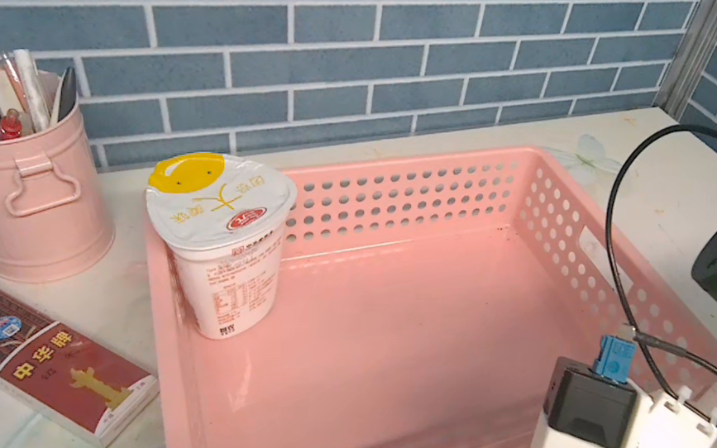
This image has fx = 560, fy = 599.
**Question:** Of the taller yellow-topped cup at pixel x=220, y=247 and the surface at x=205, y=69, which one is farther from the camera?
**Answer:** the surface at x=205, y=69

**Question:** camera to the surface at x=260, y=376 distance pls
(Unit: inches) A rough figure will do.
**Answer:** roughly 15 in

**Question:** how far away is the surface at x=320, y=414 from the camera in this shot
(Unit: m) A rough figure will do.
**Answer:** roughly 0.37 m

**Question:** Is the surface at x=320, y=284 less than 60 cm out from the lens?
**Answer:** yes

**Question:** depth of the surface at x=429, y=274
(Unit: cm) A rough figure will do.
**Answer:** roughly 47 cm

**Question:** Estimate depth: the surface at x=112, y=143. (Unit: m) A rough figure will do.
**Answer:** roughly 0.58 m

